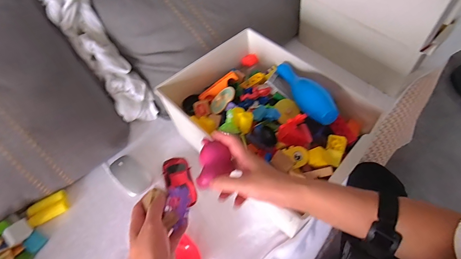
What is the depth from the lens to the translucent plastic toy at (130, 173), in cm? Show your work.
Edges: (116, 159), (145, 192)
True span parallel to the image plane ~ 10.0 cm
Span in the image = sqrt((145 - 116)**2 + (192 - 159)**2) = 44 px
Focal length ~ 280 px
Depth = focal length * true span / span in the image = 280 * 10.0 / 44 = 63.6 cm
